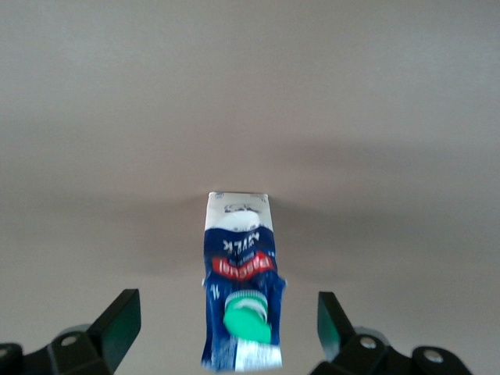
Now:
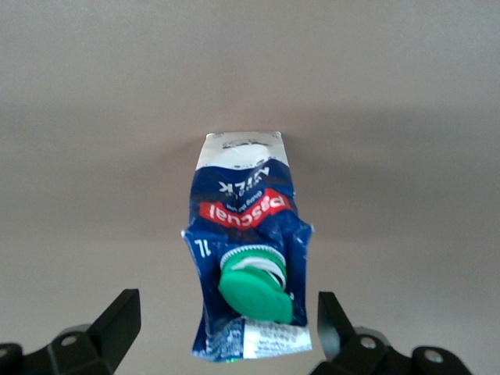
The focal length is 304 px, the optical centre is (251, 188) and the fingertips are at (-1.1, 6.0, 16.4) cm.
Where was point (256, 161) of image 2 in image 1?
[250, 225]
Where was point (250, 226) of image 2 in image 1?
[245, 278]
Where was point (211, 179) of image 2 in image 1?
[217, 238]
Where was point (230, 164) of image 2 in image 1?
[231, 226]
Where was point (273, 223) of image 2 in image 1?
[261, 277]
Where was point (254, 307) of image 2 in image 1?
[246, 333]
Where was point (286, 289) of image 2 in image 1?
[267, 322]
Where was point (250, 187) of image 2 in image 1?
[245, 248]
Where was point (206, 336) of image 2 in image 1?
[212, 352]
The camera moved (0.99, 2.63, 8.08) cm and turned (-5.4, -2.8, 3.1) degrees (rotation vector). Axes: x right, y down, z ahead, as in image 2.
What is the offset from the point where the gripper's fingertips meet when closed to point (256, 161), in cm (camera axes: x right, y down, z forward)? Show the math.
Same point in image 1: (250, 225)
Lens distortion: small
Without the rotation = (250, 225) rotated by (5.4, 2.8, -3.1) degrees = (266, 196)
Disparity in y = 196 - 161 = 35 px
Pixels from centre = 196 - 188 = 8 px
Depth = (focal length × move down - pixels from centre × move ahead) / disparity = (304 × 2.63 - 8 × 8.08) / 35 = (799.52 - 64.64) / 35 = 734.88 / 35 = 21.0 cm
Right of the camera = (x - centre x) × depth / focal length = (256 - 251) × 21.0 / 304 = 0.3 cm
Down from the camera = (y - centre y) × depth / focal length = (161 - 188) × 21.0 / 304 = -1.9 cm
From the fingertips = (right, down, depth) - fingertips = (0.3, -1.9, 21.0) - (-1.1, 6.0, 16.4) = (1.4, -7.9, 4.6) cm
Between the fingers? no
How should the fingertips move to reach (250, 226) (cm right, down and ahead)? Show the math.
Same point in image 1: (245, 278)
Lens distortion: small
Without the rotation = (245, 278) rotated by (5.4, 2.8, -3.1) degrees = (264, 247)
Disparity in y = 247 - 226 = 21 px
Pixels from centre = 247 - 188 = 59 px
Depth = (focal length × move down - pixels from centre × move ahead) / disparity = (304 × 2.63 - 59 × 8.08) / 21 = (799.52 - 476.72) / 21 = 322.8 / 21 = 15.4 cm
Right of the camera = (x - centre x) × depth / focal length = (250 - 251) × 15.4 / 304 = -0.1 cm
Down from the camera = (y - centre y) × depth / focal length = (226 - 188) × 15.4 / 304 = 1.9 cm
From the fingertips = (right, down, depth) - fingertips = (-0.1, 1.9, 15.4) - (-1.1, 6.0, 16.4) = (1.0, -4.1, -1.0) cm
Between the fingers? no
